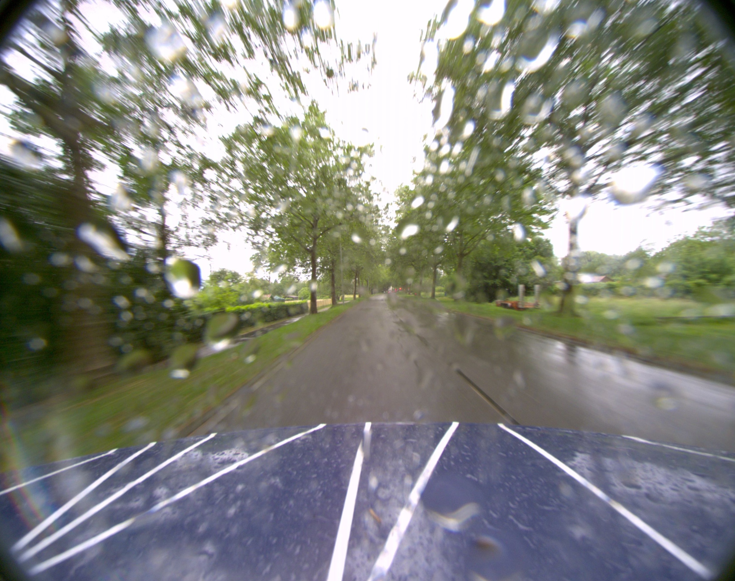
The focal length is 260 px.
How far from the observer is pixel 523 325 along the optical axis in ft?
31.6

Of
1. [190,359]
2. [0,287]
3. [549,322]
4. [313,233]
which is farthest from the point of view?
[313,233]

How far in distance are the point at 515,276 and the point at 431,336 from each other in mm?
31068

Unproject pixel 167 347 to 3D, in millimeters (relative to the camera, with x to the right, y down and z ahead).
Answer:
(-9210, 2490, 11775)

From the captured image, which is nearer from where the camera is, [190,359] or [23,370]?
[23,370]

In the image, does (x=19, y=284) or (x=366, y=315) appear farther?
(x=366, y=315)

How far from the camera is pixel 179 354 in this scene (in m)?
13.2

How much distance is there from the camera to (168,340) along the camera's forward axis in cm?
1237

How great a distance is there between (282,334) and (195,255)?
23.9ft

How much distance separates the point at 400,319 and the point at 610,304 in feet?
56.9

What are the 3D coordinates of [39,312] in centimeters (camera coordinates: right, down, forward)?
(-1010, 60, 792)

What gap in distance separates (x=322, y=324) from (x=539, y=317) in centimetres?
1020

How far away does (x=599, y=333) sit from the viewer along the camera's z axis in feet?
24.1

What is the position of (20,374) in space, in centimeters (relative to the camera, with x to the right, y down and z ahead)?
(-939, 218, 695)

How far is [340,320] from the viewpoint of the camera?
618 inches

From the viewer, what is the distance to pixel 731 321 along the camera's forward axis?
44.4ft

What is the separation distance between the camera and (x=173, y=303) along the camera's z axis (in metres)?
13.6

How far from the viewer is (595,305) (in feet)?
66.2

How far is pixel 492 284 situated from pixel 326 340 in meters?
36.4

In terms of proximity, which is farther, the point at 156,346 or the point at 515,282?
the point at 515,282

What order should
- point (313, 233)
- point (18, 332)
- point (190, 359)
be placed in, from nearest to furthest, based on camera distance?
1. point (18, 332)
2. point (190, 359)
3. point (313, 233)

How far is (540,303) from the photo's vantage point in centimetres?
2406

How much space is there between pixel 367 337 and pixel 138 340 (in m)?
9.54
